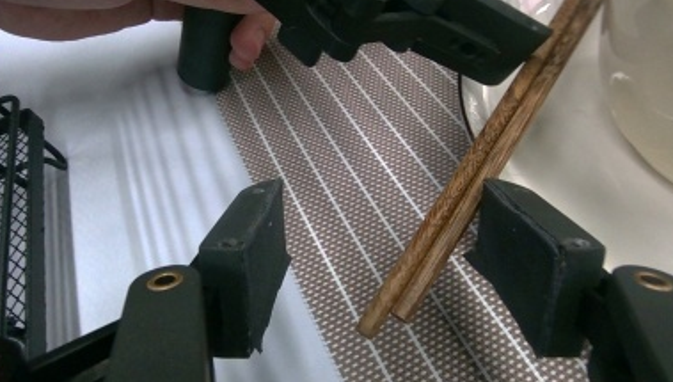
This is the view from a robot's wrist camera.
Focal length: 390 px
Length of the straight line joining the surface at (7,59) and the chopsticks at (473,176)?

0.281 metres

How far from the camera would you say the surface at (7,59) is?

0.237 metres or so.

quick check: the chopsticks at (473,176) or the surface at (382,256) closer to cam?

I'd say the chopsticks at (473,176).

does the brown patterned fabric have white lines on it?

Yes, white lines run across the brown patterned fabric.

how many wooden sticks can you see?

Two wooden sticks

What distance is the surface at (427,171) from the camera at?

Approximately 0.153 metres.

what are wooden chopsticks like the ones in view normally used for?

They are used for picking up and eating food.

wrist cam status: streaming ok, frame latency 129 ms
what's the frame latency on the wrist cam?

129 ms

